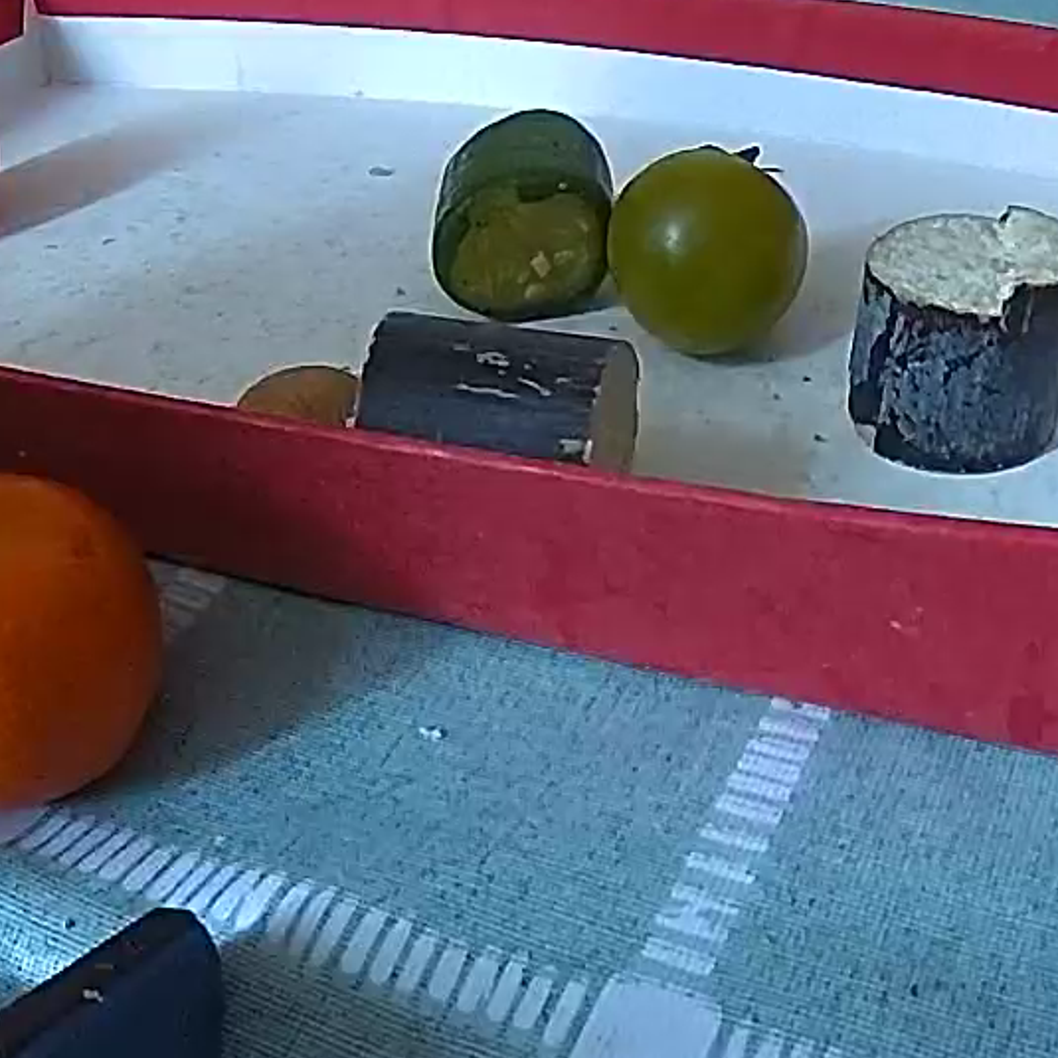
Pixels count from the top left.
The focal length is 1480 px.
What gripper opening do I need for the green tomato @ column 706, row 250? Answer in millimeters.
About 34mm.
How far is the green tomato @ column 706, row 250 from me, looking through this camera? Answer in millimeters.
About 242mm.
